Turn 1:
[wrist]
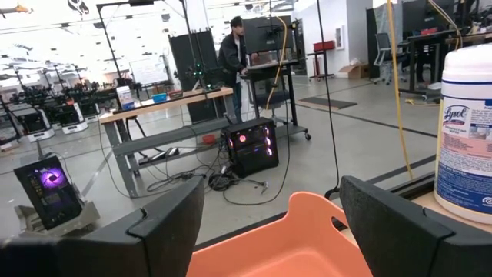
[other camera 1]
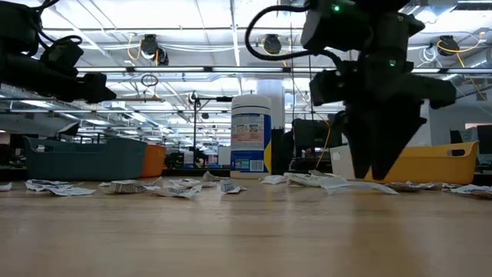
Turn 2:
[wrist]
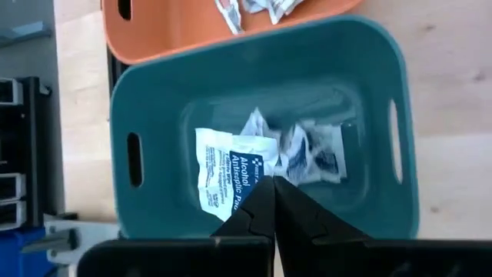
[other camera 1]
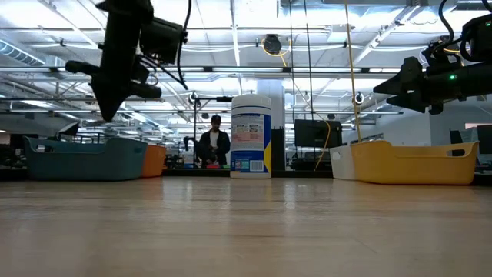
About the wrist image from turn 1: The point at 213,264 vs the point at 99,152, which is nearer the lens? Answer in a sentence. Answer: It looks like the point at 213,264 is nearer.
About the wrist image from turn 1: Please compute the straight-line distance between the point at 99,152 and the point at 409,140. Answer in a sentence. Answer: That's roughly 3.6 m.
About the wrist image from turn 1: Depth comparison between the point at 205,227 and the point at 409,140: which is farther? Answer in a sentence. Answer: The point at 409,140 is deeper.
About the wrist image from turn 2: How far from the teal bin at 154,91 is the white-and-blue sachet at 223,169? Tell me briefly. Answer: Best guess: 0.1 m.
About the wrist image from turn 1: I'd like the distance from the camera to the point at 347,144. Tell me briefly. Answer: Depth: 2.3 m.
